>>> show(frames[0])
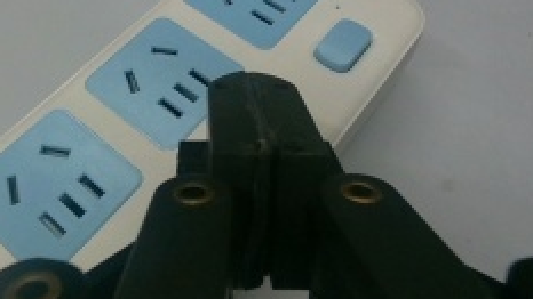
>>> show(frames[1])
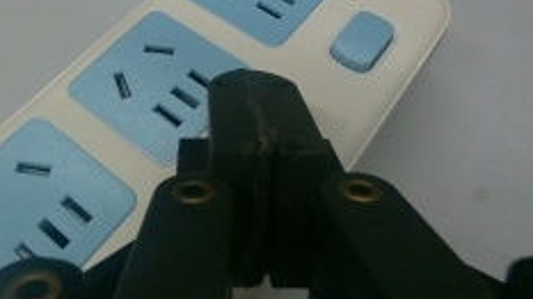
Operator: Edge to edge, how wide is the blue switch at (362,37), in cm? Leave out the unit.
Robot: 1.2
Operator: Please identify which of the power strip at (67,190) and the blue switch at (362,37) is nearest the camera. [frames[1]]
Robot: power strip
